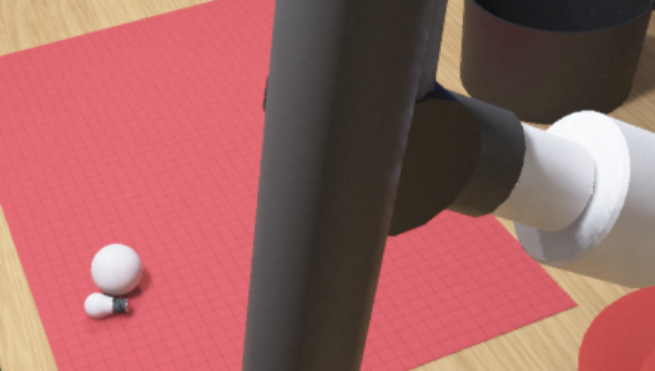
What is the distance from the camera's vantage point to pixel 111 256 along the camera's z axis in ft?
2.827

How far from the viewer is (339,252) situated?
1.225 ft

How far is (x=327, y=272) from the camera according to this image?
379 mm

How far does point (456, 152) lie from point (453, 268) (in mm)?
490

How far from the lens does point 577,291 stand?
885mm

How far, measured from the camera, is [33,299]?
2.910 feet

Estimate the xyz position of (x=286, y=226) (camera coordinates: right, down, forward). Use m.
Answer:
(-0.016, 0.016, 0.371)

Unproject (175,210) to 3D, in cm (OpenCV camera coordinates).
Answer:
(-15.6, 2.6, 98.1)

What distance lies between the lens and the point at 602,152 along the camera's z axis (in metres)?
0.490

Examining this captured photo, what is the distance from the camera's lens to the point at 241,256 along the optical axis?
92.6 cm

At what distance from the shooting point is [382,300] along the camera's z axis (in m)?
0.878

